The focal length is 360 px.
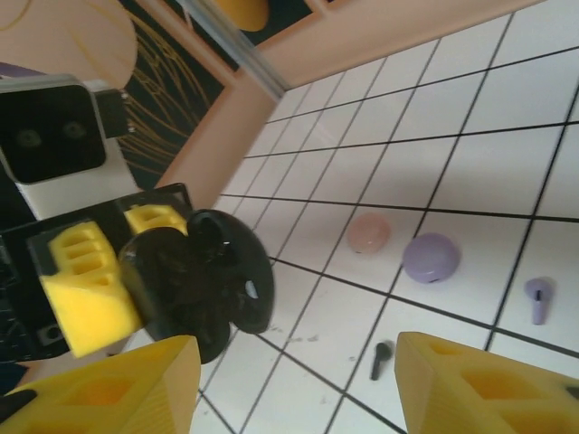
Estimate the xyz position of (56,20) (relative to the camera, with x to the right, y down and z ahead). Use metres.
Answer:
(-0.423, -0.364, 0.643)

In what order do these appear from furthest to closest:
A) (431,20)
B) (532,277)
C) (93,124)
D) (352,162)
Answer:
(431,20) > (352,162) > (532,277) > (93,124)

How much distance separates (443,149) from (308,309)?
0.24 metres

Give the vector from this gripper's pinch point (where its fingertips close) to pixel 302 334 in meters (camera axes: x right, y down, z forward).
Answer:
(0.013, 0.093, 0.307)

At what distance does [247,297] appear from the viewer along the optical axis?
0.12m

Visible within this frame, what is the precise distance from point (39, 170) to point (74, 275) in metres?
0.07

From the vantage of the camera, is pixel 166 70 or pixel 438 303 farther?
pixel 166 70

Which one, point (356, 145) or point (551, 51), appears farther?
point (356, 145)

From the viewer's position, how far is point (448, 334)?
290 millimetres

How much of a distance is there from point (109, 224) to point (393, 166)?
356 mm

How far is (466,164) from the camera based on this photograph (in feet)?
1.22

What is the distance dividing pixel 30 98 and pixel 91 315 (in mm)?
97

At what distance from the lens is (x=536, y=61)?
1.247 feet

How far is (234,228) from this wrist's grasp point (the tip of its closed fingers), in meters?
0.05

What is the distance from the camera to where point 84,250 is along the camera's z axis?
0.14m

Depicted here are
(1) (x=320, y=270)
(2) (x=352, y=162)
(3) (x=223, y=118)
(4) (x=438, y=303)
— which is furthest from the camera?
(3) (x=223, y=118)

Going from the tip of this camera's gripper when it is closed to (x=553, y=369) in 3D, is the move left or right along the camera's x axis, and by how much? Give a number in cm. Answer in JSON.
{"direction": "right", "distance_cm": 17.1}

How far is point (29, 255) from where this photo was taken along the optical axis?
0.538ft

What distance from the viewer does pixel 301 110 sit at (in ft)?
2.41

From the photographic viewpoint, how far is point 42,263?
13.4 centimetres

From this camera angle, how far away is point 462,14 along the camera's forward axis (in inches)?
20.31

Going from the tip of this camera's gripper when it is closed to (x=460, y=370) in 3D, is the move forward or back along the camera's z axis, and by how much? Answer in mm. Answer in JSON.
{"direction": "back", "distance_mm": 24}

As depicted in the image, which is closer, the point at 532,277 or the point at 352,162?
the point at 532,277

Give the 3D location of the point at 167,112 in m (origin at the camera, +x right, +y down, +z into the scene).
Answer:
(-0.263, -0.234, 0.770)

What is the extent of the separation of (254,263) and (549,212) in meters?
0.28

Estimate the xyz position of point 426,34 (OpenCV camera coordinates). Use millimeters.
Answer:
(220, -298, 568)

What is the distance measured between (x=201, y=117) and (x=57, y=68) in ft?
0.92
